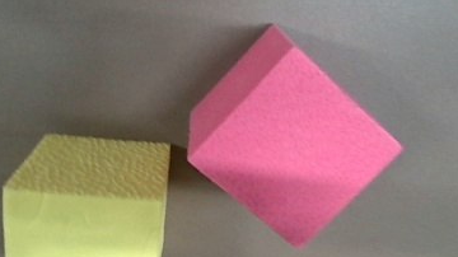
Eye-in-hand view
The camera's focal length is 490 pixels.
Query: width of the pink block near 290,145? (in millimetres) No need to be exact. Say it as you would aloud.
Result: Seventy-seven millimetres
Query: What depth does the camera see the pink block near 290,145 at? (in millimetres) No need to be exact. Say it as you would aloud.
Result: One hundred eighty-four millimetres
Query: Estimate the real-world distance between the pink block near 290,145 and the yellow block near 83,201. (in millimetres) No need to be exact. Say it as you would aloud.
Result: Eighty-two millimetres
